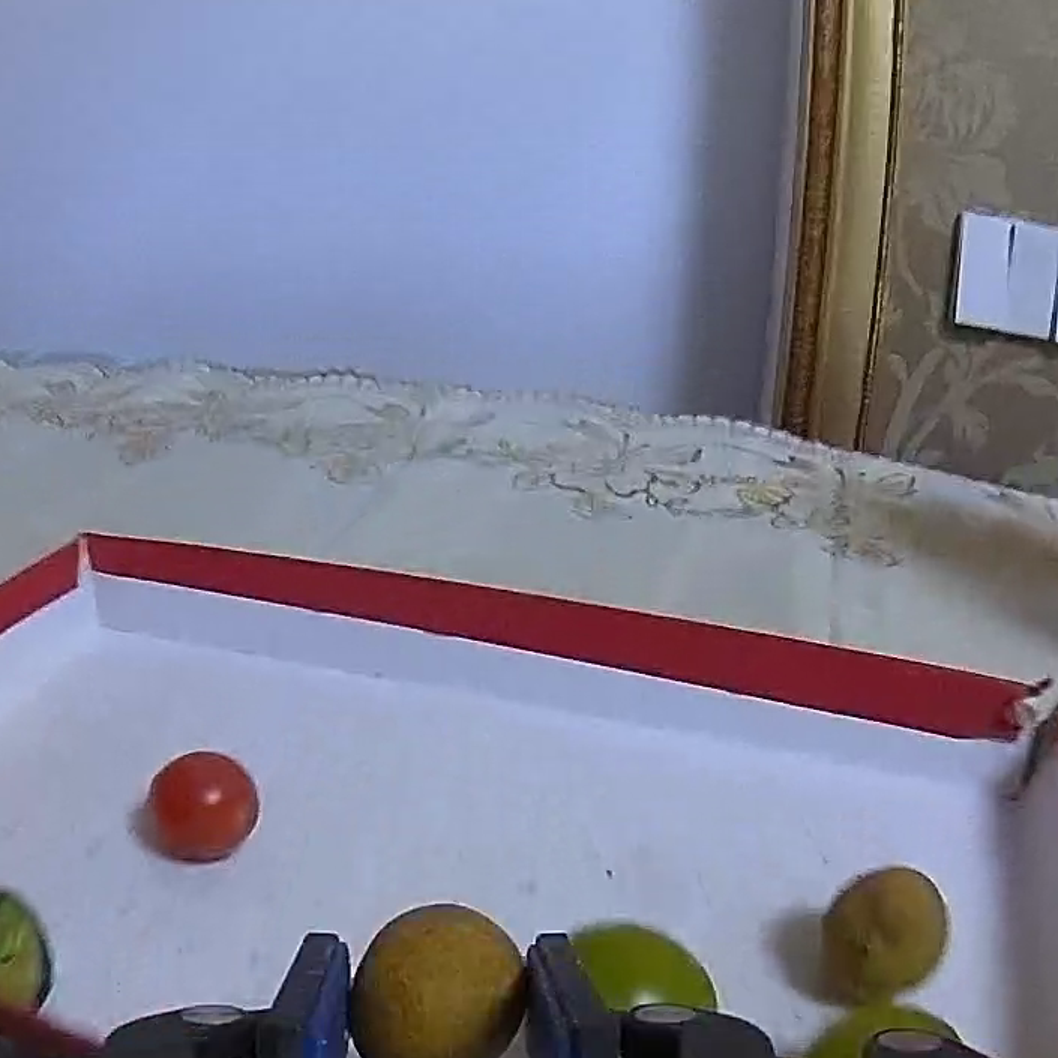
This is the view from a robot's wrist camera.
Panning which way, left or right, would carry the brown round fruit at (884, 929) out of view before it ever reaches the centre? left
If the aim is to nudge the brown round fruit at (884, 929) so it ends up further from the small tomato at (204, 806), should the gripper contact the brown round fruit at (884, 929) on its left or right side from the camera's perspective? left
